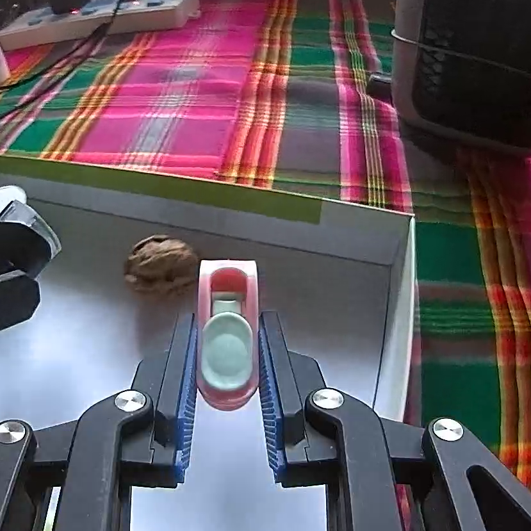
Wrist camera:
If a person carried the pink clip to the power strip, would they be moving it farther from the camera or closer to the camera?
farther
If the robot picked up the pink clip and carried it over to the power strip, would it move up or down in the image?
up
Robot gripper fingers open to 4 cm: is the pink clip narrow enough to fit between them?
Yes
